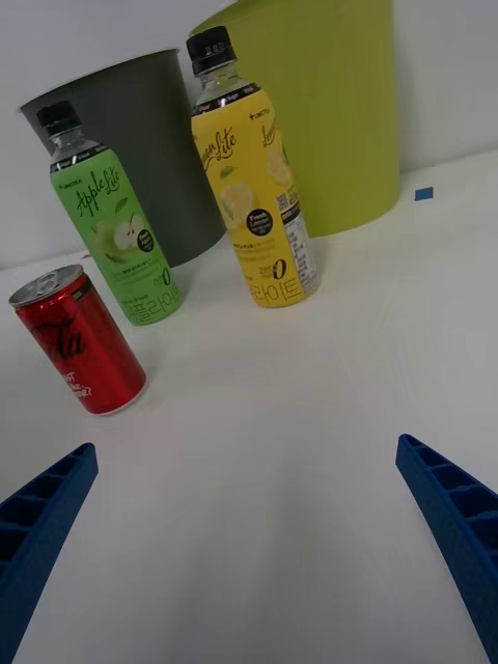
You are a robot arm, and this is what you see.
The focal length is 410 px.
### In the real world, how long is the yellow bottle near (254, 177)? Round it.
21 cm

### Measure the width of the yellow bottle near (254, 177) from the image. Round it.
6 cm

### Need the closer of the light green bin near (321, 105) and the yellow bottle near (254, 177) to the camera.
the yellow bottle

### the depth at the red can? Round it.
27 cm

